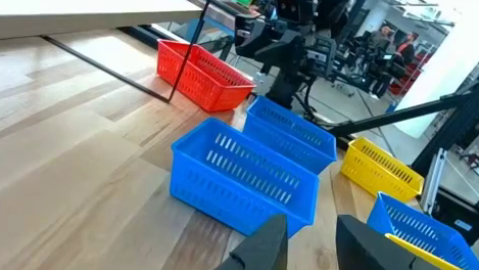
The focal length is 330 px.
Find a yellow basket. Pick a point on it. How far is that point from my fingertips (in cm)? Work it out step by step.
Where the fingertips would meet: pixel (317, 230), depth ≈ 11.0 cm
Yellow basket: pixel (379, 173), depth ≈ 62.5 cm
Forward = object depth - fingertip depth = 62.5 - 11.0 = 51.5 cm
Right of the fingertips ≈ 16.4 cm
Down from the fingertips ≈ -1.8 cm
Distance = √(forward² + right² + down²) = √(51.5² + 16.4² + (-1.8)²) = 54.1 cm
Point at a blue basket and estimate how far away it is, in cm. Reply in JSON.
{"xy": [260, 179], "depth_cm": 42.5}
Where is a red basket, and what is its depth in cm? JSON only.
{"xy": [213, 84], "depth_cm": 54.4}
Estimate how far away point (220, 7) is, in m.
1.625
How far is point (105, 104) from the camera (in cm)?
42.1
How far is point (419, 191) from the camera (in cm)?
63.4
